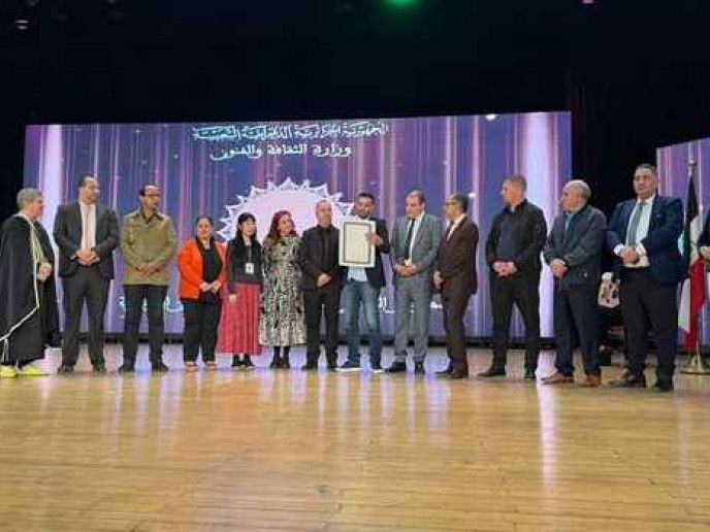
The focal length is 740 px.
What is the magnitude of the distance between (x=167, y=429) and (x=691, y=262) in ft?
16.7

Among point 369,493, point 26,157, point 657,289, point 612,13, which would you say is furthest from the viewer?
point 26,157

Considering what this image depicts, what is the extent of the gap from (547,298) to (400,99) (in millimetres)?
2786

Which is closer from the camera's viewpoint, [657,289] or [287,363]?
[657,289]

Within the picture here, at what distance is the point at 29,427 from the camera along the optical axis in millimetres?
2370

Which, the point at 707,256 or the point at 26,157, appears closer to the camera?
the point at 707,256

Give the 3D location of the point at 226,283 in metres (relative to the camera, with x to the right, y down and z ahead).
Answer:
(-0.90, 0.12, 5.22)

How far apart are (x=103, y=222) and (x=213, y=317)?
0.97m

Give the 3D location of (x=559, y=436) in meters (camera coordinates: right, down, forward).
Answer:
(0.63, 0.53, 2.29)

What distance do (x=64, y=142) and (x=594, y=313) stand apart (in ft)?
23.1

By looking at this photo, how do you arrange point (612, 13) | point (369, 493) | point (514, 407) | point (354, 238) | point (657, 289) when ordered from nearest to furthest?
point (369, 493) < point (514, 407) < point (657, 289) < point (354, 238) < point (612, 13)

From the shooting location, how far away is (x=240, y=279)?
5.21 m

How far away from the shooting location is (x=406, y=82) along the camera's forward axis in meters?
8.41

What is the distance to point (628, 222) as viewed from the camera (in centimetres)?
408

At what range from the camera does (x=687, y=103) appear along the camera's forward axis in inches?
284

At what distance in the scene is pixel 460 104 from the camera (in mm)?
8416

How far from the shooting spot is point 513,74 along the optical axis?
8187 mm

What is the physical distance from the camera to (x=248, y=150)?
8.72 meters

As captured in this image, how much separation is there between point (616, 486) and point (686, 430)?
982 mm

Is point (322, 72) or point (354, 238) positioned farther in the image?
point (322, 72)

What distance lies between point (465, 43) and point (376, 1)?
3.74 feet

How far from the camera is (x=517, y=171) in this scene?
27.3ft

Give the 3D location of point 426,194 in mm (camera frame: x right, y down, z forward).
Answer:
(825, -825, 8527)
